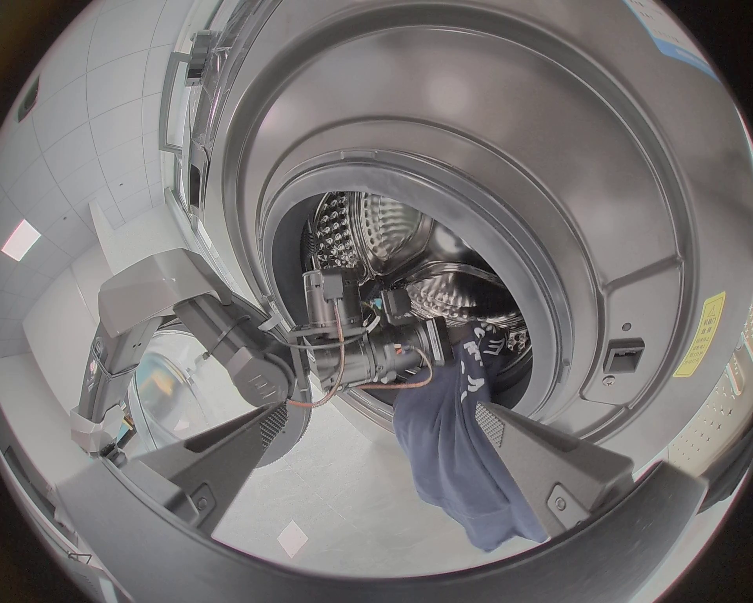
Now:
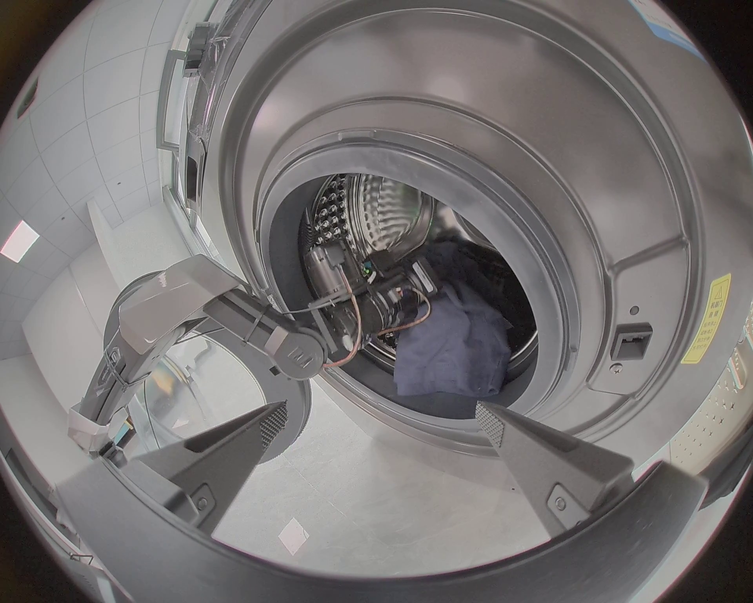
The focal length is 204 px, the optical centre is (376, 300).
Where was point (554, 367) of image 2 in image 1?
[548, 379]
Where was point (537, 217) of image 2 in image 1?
[531, 238]
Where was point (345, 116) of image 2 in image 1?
[347, 134]
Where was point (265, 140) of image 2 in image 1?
[268, 153]
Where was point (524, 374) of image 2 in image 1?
[518, 384]
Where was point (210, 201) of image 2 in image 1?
[213, 208]
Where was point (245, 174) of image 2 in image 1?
[248, 185]
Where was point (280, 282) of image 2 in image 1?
[282, 289]
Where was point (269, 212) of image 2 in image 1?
[272, 224]
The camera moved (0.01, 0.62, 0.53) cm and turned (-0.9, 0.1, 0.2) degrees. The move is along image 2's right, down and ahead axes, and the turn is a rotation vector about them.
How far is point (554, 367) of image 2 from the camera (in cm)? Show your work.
Match in image 1: (548, 379)
Lens distortion: too large to triangulate
Estimated depth ≈ 9.6 cm
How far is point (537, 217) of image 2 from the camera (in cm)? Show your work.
Match in image 1: (531, 238)
Lens distortion: too large to triangulate
Estimated depth ≈ 6.6 cm
